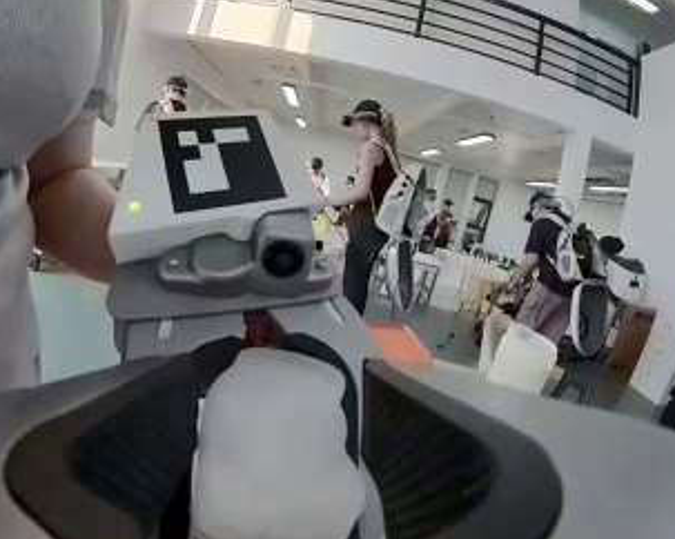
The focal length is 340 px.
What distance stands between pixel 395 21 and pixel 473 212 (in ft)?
15.57

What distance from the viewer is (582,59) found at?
3301 mm

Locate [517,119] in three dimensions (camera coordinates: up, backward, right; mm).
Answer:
(1725, -3664, 2275)

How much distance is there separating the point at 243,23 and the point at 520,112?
3310mm

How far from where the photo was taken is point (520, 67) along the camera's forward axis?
10.430 feet

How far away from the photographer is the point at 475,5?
3.07 meters

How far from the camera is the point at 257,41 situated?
3003 millimetres

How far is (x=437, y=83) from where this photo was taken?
3.23 m

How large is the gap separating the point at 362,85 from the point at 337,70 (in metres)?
0.49

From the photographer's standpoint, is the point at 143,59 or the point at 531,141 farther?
the point at 531,141

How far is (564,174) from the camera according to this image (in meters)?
3.56

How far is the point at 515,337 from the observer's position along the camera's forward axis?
1.668ft

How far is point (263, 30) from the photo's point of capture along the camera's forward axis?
296.6 centimetres

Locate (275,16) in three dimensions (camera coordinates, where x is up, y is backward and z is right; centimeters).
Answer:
(272.2, -292.4, -61.3)

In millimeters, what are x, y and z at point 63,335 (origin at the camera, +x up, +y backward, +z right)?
(-434, -1498, -1459)

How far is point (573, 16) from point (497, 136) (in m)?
2.02

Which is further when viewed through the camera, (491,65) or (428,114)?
(428,114)

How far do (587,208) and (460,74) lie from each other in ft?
14.78

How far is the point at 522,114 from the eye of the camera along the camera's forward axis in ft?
11.33

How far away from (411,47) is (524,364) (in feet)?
11.96

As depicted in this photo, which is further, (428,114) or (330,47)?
(428,114)
